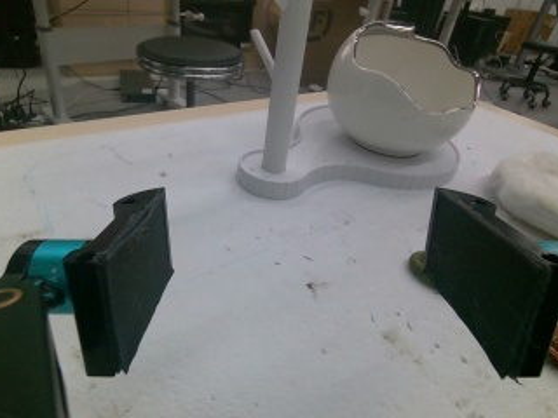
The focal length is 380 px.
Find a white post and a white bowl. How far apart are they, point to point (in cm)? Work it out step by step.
White post: at (281, 119), depth: about 28.4 cm
White bowl: at (401, 91), depth: about 29.8 cm
Difference across the image: about 9.9 cm
Depth difference = 29.8 - 28.4 = 1.4 cm
Total distance = sqrt(difference across the image^2 + depth difference^2) = sqrt(9.9^2 + 1.4^2) = 10.0 cm
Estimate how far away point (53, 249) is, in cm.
7.5
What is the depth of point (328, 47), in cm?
246.9
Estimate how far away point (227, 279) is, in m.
0.22
